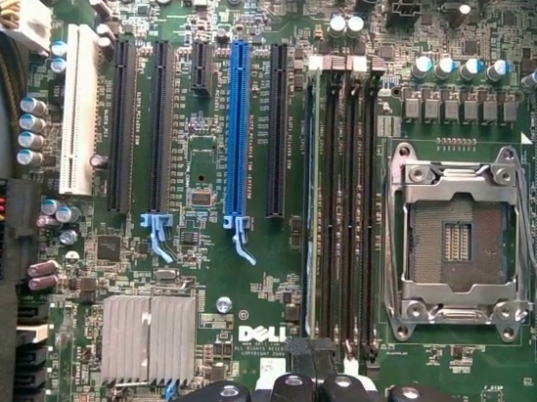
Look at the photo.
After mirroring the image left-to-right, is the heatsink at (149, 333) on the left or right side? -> right
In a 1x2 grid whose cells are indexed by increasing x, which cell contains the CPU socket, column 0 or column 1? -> column 1
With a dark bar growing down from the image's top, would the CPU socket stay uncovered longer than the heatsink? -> no
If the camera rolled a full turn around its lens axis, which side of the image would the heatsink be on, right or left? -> left
